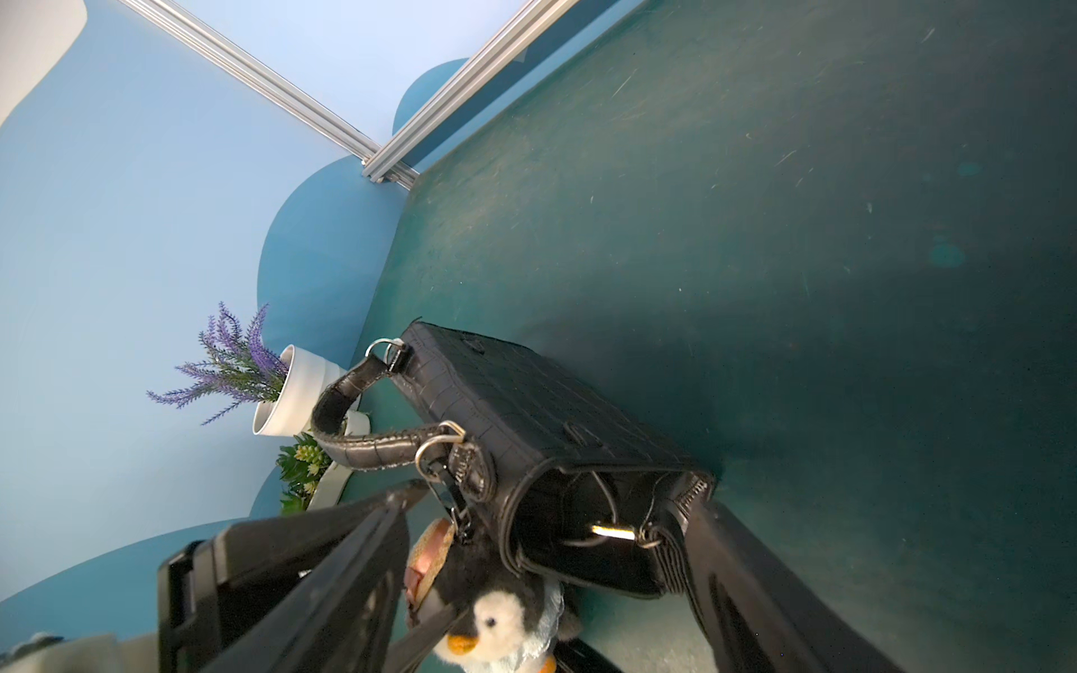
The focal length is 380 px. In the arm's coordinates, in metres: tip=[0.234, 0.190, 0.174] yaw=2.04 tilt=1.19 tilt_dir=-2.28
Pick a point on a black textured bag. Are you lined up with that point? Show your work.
Black textured bag: pixel (499, 450)
Going straight down, the gripper lands at: (755, 568)
Offset right in the image ≈ -0.053 m
Offset up in the image ≈ 0.038 m
Image right, in the arm's axes = (cos(yaw), sin(yaw)) = (cos(2.04), sin(2.04)) = (-0.452, 0.892)
Image up, in the arm's axes = (-sin(yaw), cos(yaw)) = (-0.892, -0.452)
Move = offset right × image right + offset up × image up = -0.053 × (-0.452, 0.892) + 0.038 × (-0.892, -0.452) = (-0.010, -0.064) m
New position = tip + move = (0.234, 0.190) + (-0.010, -0.064) = (0.224, 0.126) m
Length of the move = √((-0.010)² + (-0.064)²) = 0.065 m
Lined up (within 0.02 m)? 0.065 ≥ 0.02, so no
